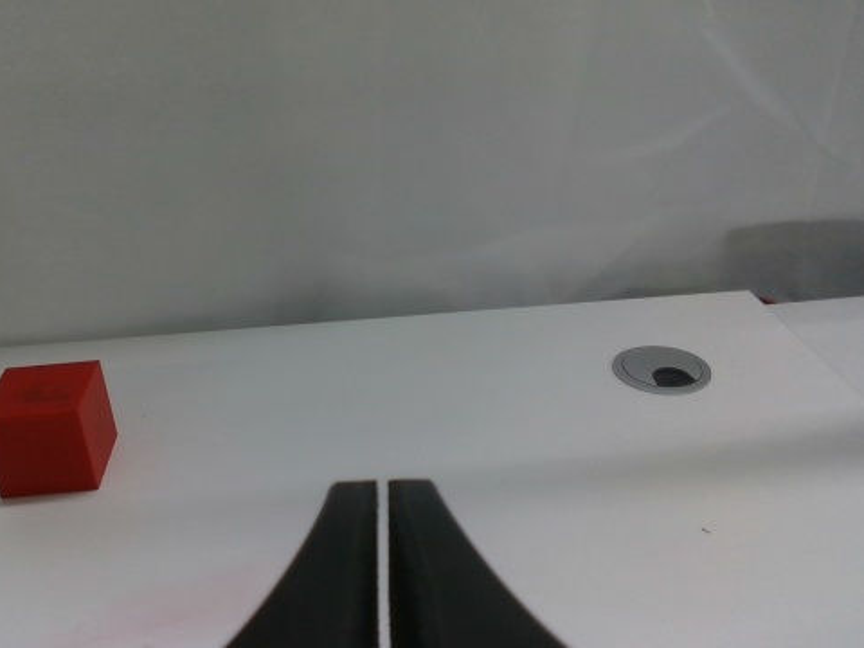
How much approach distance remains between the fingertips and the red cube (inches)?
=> 10.4 inches
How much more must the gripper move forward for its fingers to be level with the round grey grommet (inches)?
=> 14.0 inches
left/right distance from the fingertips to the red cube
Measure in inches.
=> left 6.4 inches
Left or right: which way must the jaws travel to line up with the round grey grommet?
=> right
